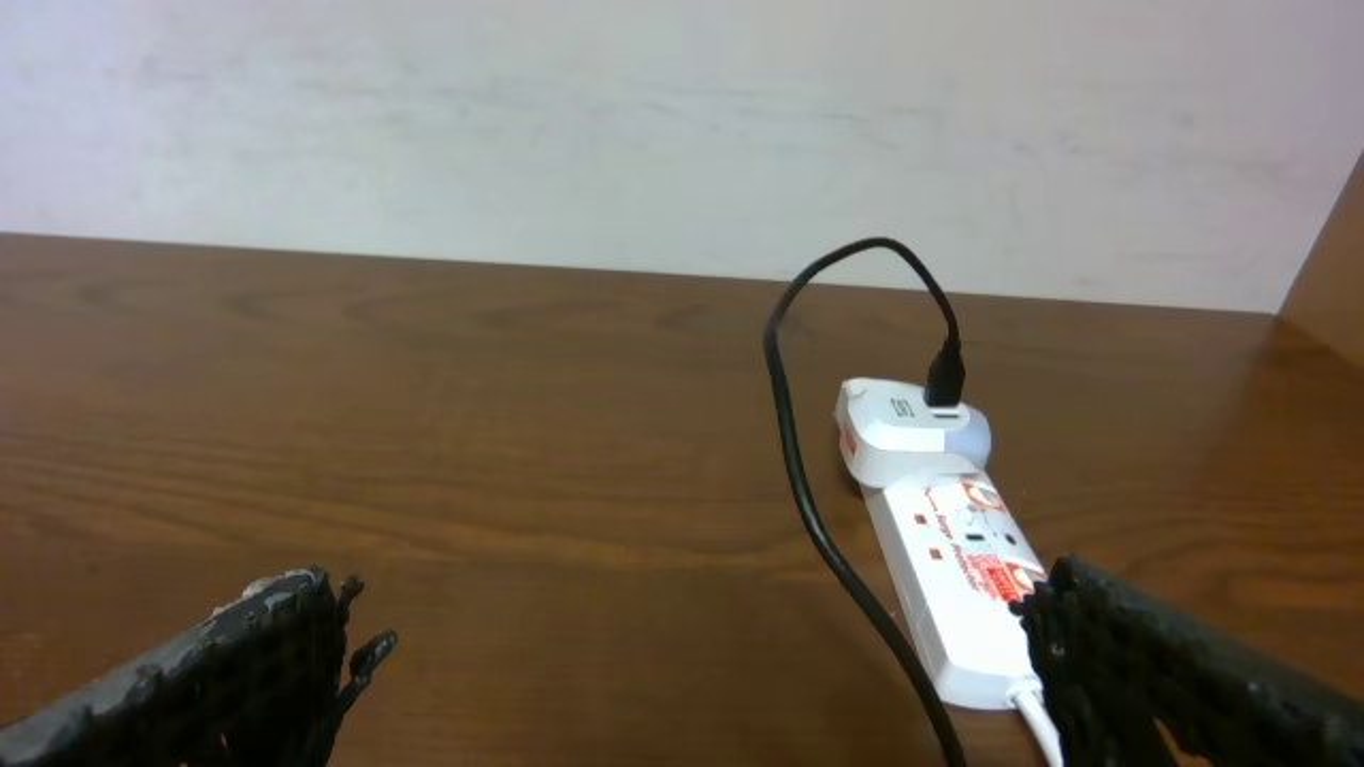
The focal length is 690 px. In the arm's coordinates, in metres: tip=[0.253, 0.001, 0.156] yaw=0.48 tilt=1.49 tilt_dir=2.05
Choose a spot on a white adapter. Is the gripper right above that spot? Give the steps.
White adapter: at (906, 418)
Where the gripper would land: below the picture
Error right in the picture: about 0.119 m
Error up in the picture: about 0.229 m
Picture right, in the arm's axes = (cos(yaw), sin(yaw)) = (cos(0.48), sin(0.48)) = (0.887, 0.462)
Picture up, in the arm's axes = (-sin(yaw), cos(yaw)) = (-0.462, 0.887)
Move = error right * picture right + error up * picture up = 0.119 * (0.887, 0.462) + 0.229 * (-0.462, 0.887) = (0.000, 0.258) m
New position = tip + move = (0.253, 0.001) + (0.000, 0.258) = (0.253, 0.259) m
Distance to move = sqrt(0.000^2 + 0.258^2) = 0.258 m
Lined up (within 0.02 m)? 0.258 >= 0.02, so no
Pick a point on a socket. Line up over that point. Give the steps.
Socket: at (962, 576)
Where the gripper would land: below the picture
Error right in the picture: about 0.131 m
Error up in the picture: about 0.157 m
Picture right, in the arm's axes = (cos(yaw), sin(yaw)) = (cos(0.48), sin(0.48)) = (0.887, 0.462)
Picture up, in the arm's axes = (-sin(yaw), cos(yaw)) = (-0.462, 0.887)
Move = error right * picture right + error up * picture up = 0.131 * (0.887, 0.462) + 0.157 * (-0.462, 0.887) = (0.044, 0.200) m
New position = tip + move = (0.253, 0.001) + (0.044, 0.200) = (0.297, 0.201) m
Distance to move = sqrt(0.044^2 + 0.200^2) = 0.205 m
Lined up to begin with (within 0.02 m)? 0.205 >= 0.02, so no
